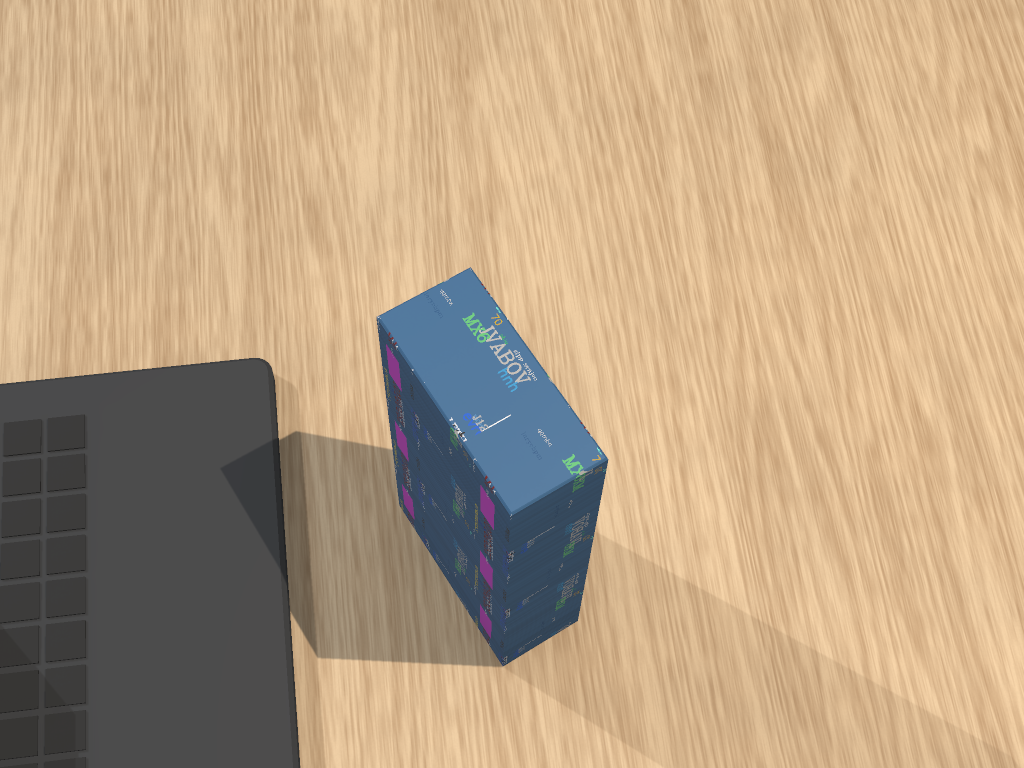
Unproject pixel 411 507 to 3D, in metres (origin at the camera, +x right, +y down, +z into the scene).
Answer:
(-0.043, 0.052, 0.643)

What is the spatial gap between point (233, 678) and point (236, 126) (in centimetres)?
28.6

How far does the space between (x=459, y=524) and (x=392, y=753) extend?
4.54 inches

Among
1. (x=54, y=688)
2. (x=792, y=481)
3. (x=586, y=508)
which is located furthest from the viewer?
(x=792, y=481)

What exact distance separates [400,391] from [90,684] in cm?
19.3

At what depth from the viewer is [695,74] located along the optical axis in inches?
30.68

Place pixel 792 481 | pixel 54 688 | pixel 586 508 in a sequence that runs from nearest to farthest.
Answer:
1. pixel 586 508
2. pixel 54 688
3. pixel 792 481

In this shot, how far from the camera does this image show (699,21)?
0.80m

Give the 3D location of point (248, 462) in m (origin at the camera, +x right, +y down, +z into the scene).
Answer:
(-0.115, 0.034, 0.664)

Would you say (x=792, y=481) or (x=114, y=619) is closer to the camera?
(x=114, y=619)

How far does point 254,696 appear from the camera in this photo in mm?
618

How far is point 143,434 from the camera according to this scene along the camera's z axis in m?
0.67

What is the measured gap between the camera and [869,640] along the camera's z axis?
64.6 cm

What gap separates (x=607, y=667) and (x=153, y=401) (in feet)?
0.76

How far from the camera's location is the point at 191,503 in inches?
25.79

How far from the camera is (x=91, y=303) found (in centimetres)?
71.2

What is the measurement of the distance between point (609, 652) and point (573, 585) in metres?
0.06

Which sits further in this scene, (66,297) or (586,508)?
(66,297)

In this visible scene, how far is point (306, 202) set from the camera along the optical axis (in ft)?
2.43

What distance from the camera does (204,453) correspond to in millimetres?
666

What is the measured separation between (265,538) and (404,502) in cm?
6.1

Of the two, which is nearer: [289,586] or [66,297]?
[289,586]

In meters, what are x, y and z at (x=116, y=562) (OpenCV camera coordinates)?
(-0.167, 0.075, 0.642)
